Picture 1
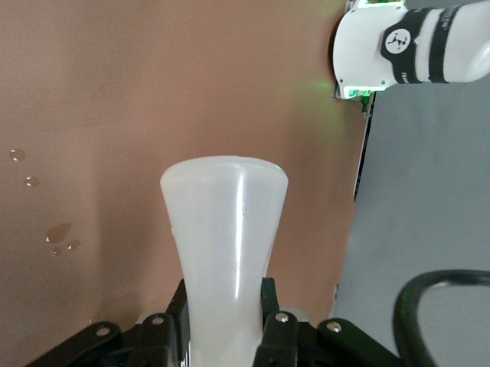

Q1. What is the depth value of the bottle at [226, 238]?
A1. Approximately 129 mm.

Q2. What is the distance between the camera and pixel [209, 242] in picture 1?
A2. Maybe 129 mm.

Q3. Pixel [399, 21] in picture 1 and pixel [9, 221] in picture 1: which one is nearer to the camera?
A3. Pixel [9, 221] in picture 1, it seems.

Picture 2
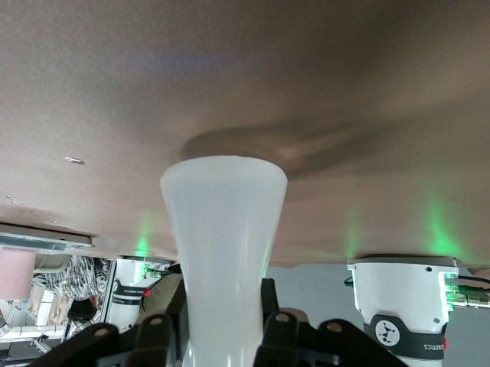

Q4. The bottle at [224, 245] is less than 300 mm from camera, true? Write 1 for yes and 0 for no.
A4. 1

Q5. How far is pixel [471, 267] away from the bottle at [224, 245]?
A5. Looks like 590 mm.

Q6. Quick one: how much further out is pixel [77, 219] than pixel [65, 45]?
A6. Close to 320 mm.

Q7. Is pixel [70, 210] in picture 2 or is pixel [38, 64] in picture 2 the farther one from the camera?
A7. I think pixel [70, 210] in picture 2.

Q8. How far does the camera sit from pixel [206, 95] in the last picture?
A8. Estimated at 105 mm.

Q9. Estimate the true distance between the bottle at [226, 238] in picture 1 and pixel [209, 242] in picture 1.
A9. Roughly 8 mm.

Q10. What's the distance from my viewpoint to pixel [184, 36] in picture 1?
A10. Depth: 339 mm.

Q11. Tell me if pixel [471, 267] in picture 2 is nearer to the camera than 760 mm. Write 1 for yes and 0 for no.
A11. 1

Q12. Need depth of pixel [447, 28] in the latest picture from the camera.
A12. About 70 mm.

